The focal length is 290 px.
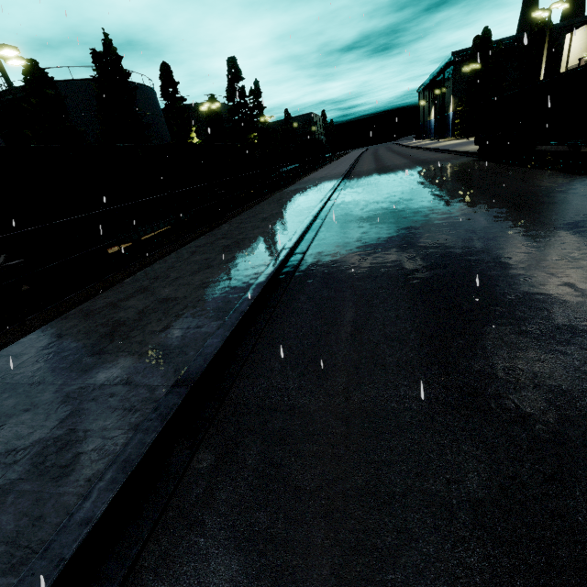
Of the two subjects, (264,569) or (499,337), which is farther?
(499,337)

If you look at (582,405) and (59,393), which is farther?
(59,393)

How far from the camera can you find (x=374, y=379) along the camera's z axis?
3859 mm

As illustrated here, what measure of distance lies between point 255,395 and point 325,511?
5.65 ft

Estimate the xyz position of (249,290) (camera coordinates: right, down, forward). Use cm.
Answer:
(-99, -7, 668)

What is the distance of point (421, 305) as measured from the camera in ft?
17.3

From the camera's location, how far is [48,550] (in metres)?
2.41

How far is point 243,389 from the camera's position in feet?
13.6

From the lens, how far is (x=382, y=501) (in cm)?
254

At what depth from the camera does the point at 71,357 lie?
543 centimetres

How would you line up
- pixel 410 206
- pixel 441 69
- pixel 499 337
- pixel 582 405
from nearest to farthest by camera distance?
1. pixel 582 405
2. pixel 499 337
3. pixel 410 206
4. pixel 441 69

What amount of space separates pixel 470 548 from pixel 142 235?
45.3 ft

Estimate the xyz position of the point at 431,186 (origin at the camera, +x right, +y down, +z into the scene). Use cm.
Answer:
(752, -582, 1598)

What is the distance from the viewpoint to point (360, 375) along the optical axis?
3.97 metres

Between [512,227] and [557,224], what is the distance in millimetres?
959

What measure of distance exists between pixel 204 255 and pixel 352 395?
8.35 metres

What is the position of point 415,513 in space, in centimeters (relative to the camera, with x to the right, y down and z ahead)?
(100, 181, 242)

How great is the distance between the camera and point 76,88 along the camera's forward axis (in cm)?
2970

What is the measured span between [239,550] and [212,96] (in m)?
49.8

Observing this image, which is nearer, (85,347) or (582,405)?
(582,405)

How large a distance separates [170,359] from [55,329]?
409 cm

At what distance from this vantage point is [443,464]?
2.72m

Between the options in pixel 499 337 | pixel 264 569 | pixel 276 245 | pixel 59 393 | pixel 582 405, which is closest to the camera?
pixel 264 569
